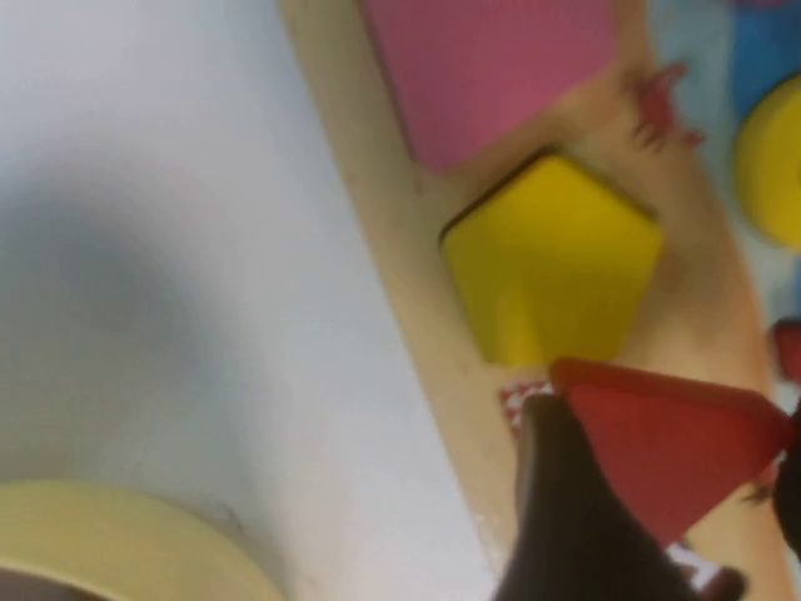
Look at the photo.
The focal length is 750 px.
the yellow pentagon measured width = 3.8 cm.
the pink square at (x=494, y=63) to the yellow pentagon at (x=551, y=257) dist = 3.6 cm.
lens-to-yellow pentagon distance = 14.0 cm.
